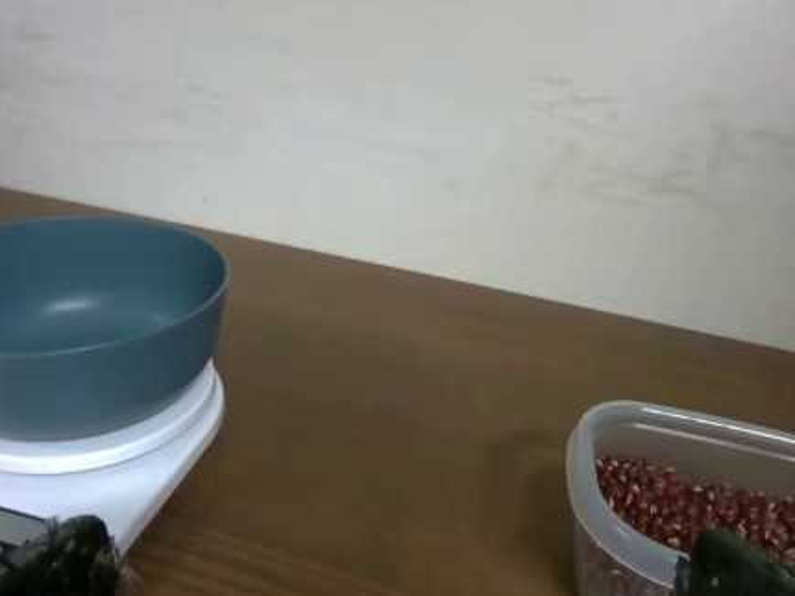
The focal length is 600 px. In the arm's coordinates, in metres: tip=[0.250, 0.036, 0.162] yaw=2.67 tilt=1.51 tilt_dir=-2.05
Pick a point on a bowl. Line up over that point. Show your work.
Bowl: at (43, 317)
Spot straight below the gripper: below the picture
Gap right in the picture ≈ -0.218 m
Gap up in the picture ≈ 0.266 m
Picture right, in the arm's axes = (cos(yaw), sin(yaw)) = (cos(2.67), sin(2.67)) = (-0.891, 0.454)
Picture up, in the arm's axes = (-sin(yaw), cos(yaw)) = (-0.454, -0.891)
Move = gap right * picture right + gap up * picture up = -0.218 * (-0.891, 0.454) + 0.266 * (-0.454, -0.891) = (0.073, -0.336) m
New position = tip + move = (0.250, 0.036) + (0.073, -0.336) = (0.323, -0.300) m
Distance to move = sqrt(0.073^2 + (-0.336)^2) = 0.344 m
Lined up already (within 0.02 m)? 0.344 >= 0.02, so no
